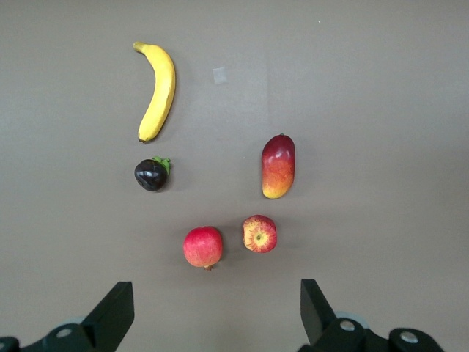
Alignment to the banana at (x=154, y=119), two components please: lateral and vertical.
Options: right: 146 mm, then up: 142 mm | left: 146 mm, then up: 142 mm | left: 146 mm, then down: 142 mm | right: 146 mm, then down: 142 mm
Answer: left: 146 mm, then up: 142 mm
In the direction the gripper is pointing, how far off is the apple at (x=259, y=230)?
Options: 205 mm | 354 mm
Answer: 354 mm
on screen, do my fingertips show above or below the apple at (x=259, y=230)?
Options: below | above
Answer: below
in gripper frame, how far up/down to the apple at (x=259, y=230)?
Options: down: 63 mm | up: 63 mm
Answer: down: 63 mm
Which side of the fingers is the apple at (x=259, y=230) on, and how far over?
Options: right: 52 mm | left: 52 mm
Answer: right: 52 mm
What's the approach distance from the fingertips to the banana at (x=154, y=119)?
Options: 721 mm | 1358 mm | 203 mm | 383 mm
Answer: 383 mm
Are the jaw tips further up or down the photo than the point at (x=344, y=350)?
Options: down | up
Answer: up
